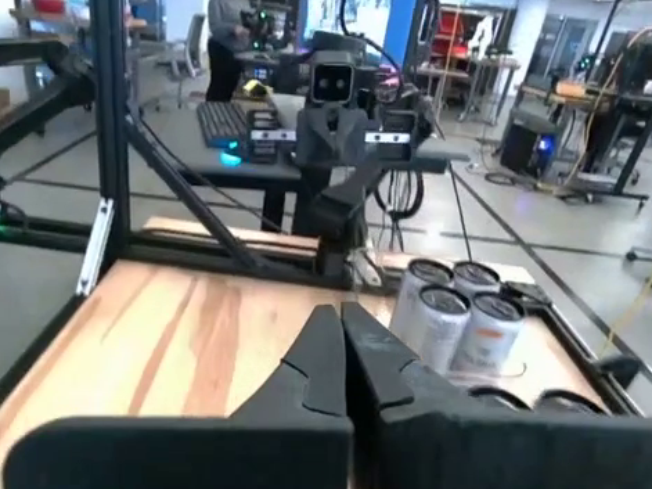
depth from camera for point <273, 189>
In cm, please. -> 106.3
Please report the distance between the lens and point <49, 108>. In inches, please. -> 29.0
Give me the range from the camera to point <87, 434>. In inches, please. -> 1.3
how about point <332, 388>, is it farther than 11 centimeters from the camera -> No
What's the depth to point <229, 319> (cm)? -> 64.2
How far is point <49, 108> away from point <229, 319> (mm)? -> 490
